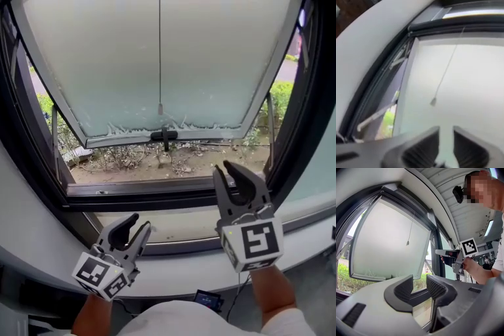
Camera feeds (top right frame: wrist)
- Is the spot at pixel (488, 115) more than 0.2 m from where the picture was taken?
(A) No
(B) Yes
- (B) Yes
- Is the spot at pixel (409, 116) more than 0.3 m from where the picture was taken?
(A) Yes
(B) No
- (A) Yes
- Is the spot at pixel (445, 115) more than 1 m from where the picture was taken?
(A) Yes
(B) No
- (B) No
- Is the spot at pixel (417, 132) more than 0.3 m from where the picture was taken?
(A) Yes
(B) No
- (A) Yes
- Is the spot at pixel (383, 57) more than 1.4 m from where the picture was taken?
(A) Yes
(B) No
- (B) No
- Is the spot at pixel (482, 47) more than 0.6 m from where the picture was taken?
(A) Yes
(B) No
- (B) No
